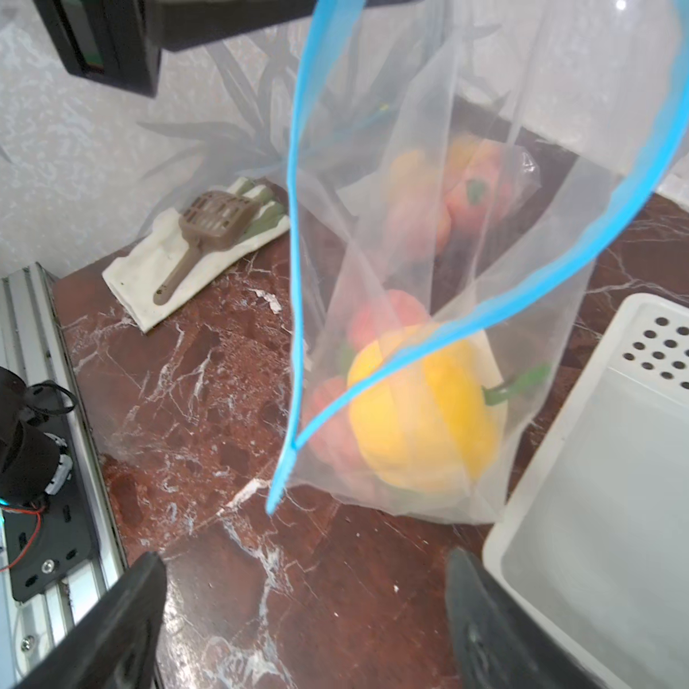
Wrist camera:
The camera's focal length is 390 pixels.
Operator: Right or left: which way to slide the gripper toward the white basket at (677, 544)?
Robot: Right.
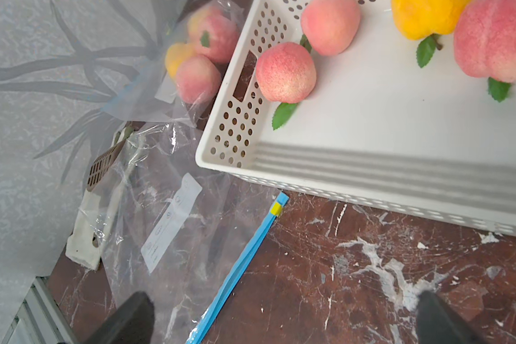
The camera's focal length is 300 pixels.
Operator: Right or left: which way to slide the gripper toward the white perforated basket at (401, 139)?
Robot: Right.
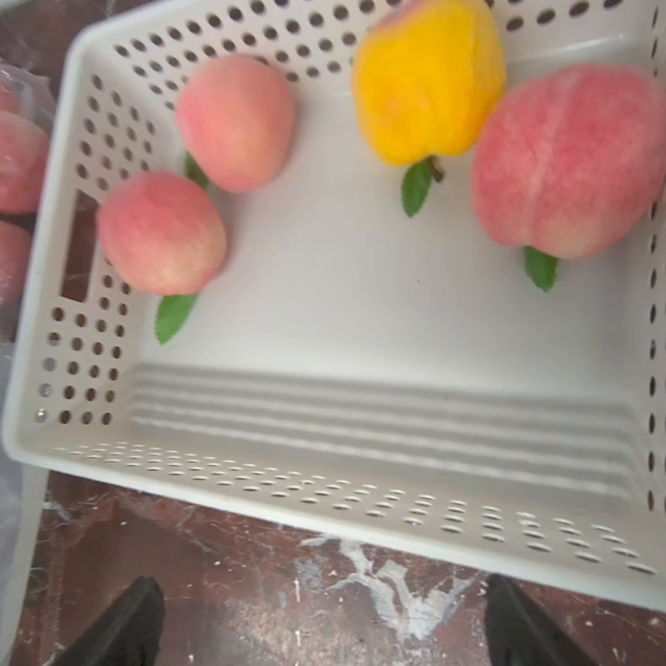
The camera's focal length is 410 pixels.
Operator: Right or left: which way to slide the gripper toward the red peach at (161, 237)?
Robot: Left.
